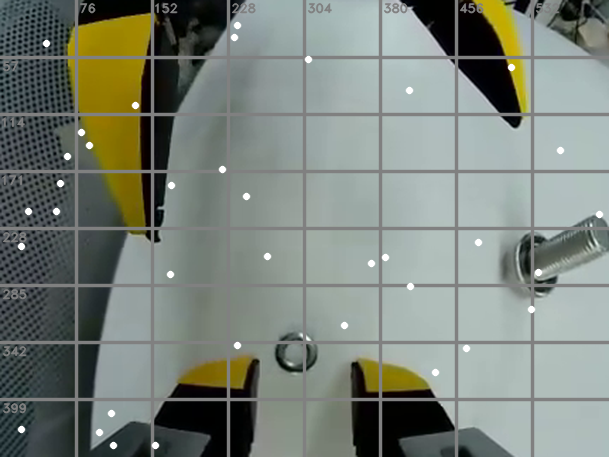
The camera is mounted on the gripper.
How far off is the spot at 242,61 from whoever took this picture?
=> Approximately 20.6 centimeters
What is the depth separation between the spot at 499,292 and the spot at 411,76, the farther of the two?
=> Approximately 5.7 centimeters
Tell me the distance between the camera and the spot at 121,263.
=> Approximately 14.9 centimeters
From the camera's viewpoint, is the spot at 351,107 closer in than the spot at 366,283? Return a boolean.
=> False
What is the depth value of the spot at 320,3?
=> Approximately 24.2 centimeters
